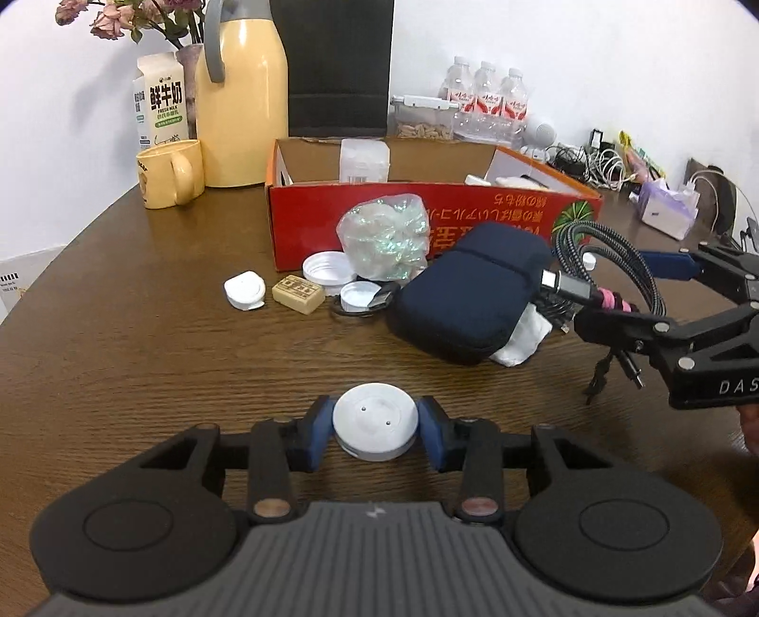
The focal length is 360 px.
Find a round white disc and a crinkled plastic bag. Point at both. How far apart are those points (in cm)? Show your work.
Round white disc: at (375, 420), depth ≈ 14.8 cm
Crinkled plastic bag: at (384, 238), depth ≈ 21.8 cm
Difference in the image plane ≈ 9.4 cm
Depth difference = 21.8 - 14.8 = 7.0 cm
Distance = √(difference in the image plane² + depth difference²) = √(9.4² + 7.0²) = 11.7 cm
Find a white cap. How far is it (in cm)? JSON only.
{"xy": [245, 290], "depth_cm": 23.1}
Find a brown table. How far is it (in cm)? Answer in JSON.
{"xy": [143, 332], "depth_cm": 20.8}
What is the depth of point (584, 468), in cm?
7.6
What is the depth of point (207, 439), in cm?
8.4
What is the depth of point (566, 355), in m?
0.216
